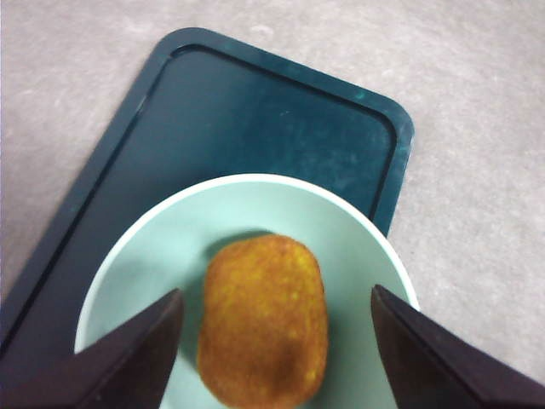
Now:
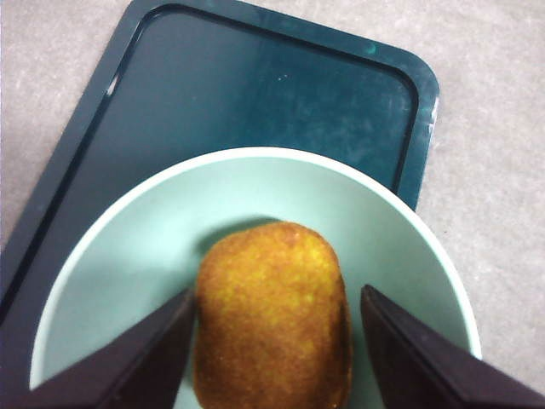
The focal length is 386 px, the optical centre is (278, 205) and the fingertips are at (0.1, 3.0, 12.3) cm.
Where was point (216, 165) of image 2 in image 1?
[224, 187]
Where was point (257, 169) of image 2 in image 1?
[261, 191]
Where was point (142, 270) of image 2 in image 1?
[161, 269]
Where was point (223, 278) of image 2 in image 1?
[227, 277]
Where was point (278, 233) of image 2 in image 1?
[273, 243]
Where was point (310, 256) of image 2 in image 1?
[297, 263]
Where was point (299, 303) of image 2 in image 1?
[287, 300]
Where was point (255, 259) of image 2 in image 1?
[253, 263]
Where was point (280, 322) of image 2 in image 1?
[271, 314]
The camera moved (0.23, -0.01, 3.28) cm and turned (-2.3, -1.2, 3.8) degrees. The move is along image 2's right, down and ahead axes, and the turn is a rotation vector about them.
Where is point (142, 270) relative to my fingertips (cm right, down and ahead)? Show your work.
Match in image 1: (161, 269)
Lens distortion: small
With the camera's turn undone = (161, 269) rotated by (2.3, 1.2, -3.8) degrees = (174, 260)
Shift in x = 174 − 142 = 32 px
Pixels from centre = 174 − 278 = -104 px
Depth = (focal length × move right − pixels from centre × move ahead) / shift = (386 × 0.23 − (-104) × 3.28) / 32 = (88.78 − (-341.12)) / 32 = 429.9 / 32 = 13.4 cm
Right of the camera = (x − centre x) × depth / focal length = (142 − 278) × 13.4 / 386 = -4.7 cm
Down from the camera = (y − centre y) × depth / focal length = (270 − 205) × 13.4 / 386 = 2.3 cm
From the fingertips = (right, down, depth) − fingertips = (-4.7, 2.3, 13.4) − (0.1, 3.0, 12.3) = (-4.8, -0.7, 1.1) cm
Would the fingertips close on that exact spot? maybe
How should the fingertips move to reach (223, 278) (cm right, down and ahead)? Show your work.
Match in image 1: (227, 277)
Lens distortion: small
With the camera's turn undone = (227, 277) rotated by (2.3, 1.2, -3.8) degrees = (240, 264)
Shift in x = 240 − 223 = 17 px
Pixels from centre = 240 − 278 = -38 px
Depth = (focal length × move right − pixels from centre × move ahead) / shift = (386 × 0.23 − (-38) × 3.28) / 17 = (88.78 − (-124.64)) / 17 = 213.42 / 17 = 12.6 cm
Right of the camera = (x − centre x) × depth / focal length = (223 − 278) × 12.6 / 386 = -1.8 cm
Down from the camera = (y − centre y) × depth / focal length = (278 − 205) × 12.6 / 386 = 2.4 cm
From the fingertips = (right, down, depth) − fingertips = (-1.8, 2.4, 12.6) − (0.1, 3.0, 12.3) = (-1.9, -0.6, 0.3) cm
Would the fingertips close on that exact spot? yes
